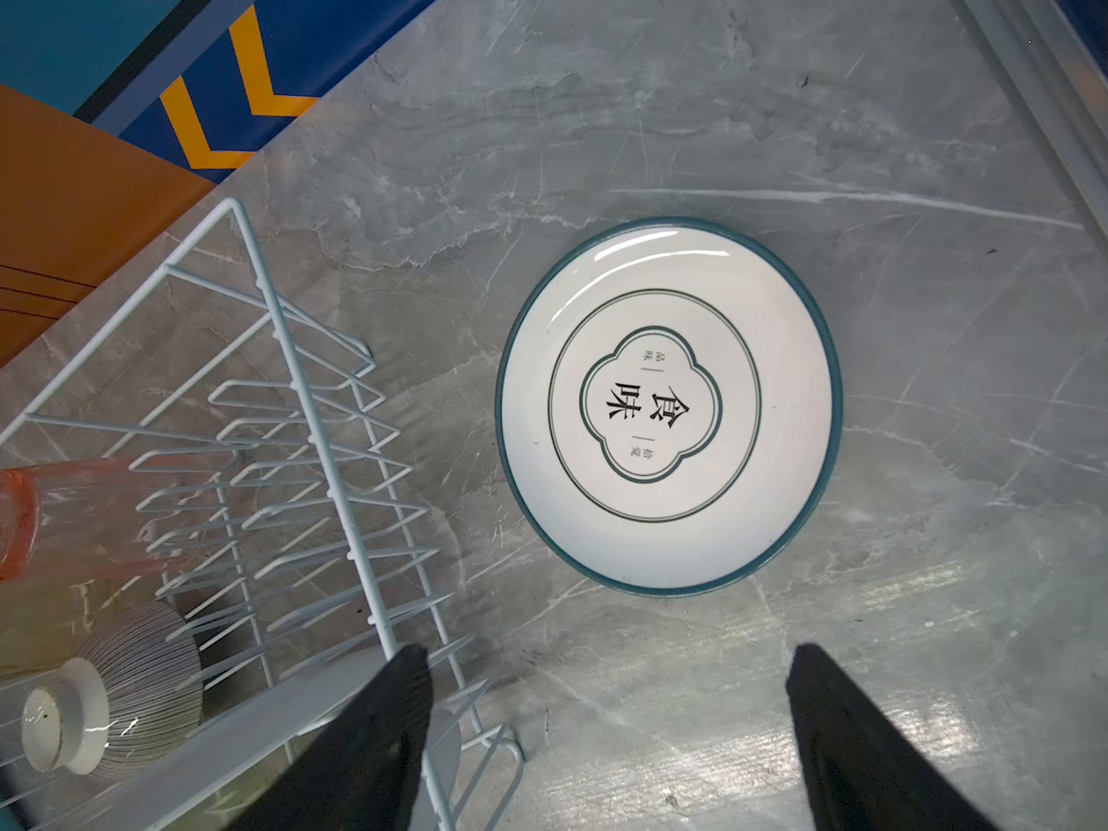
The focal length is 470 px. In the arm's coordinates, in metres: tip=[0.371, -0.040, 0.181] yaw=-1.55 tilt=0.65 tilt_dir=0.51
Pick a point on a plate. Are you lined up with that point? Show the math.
Plate: pixel (667, 393)
Where the gripper would land, going straight down: (711, 538)
Error right in the picture ≈ -0.023 m
Error up in the picture ≈ 0.068 m
Picture right, in the arm's axes = (cos(yaw), sin(yaw)) = (cos(-1.55), sin(-1.55)) = (0.021, -1.000)
Picture up, in the arm's axes = (-sin(yaw), cos(yaw)) = (1.000, 0.021)
Move = error right × picture right + error up × picture up = -0.023 × (0.021, -1.000) + 0.068 × (1.000, 0.021) = (0.068, 0.024) m
Target = tip + move = (0.371, -0.040) + (0.068, 0.024) = (0.439, -0.016) m
Distance to move = √(0.068² + 0.024²) = 0.072 m
Lined up (within 0.02 m)? 0.072 ≥ 0.02, so no
